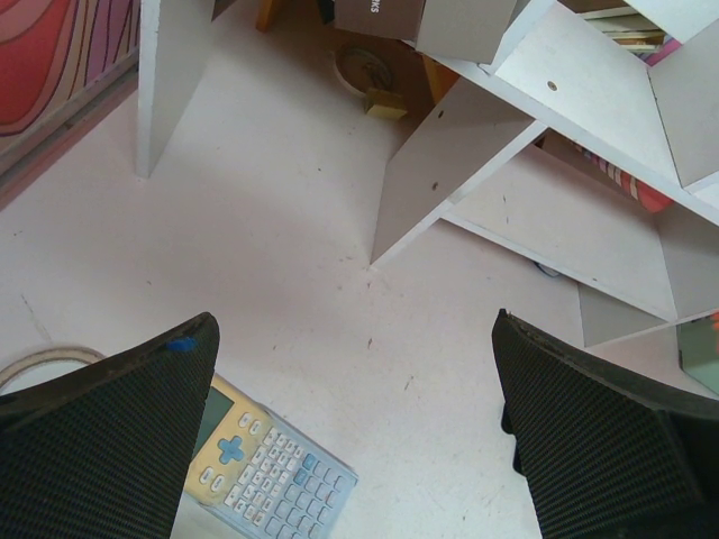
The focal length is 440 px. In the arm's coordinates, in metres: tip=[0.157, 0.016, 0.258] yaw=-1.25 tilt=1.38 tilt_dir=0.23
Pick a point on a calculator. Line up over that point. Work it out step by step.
Calculator: at (258, 474)
Going straight down, the gripper lands at: (222, 421)
Offset right in the picture: about 0.031 m
Offset up in the picture: about -0.037 m
Picture right, in the arm's axes = (cos(yaw), sin(yaw)) = (cos(-1.25), sin(-1.25)) = (0.315, -0.949)
Picture up, in the arm's axes = (-sin(yaw), cos(yaw)) = (0.949, 0.315)
Move = offset right * picture right + offset up * picture up = 0.031 * (0.315, -0.949) + (-0.037) * (0.949, 0.315) = (-0.025, -0.041) m
Goal = tip + move = (0.157, 0.016) + (-0.025, -0.041) = (0.132, -0.025) m
Length of the move = sqrt((-0.025)^2 + (-0.041)^2) = 0.048 m
Lined up to begin with (within 0.02 m)? 0.048 >= 0.02, so no
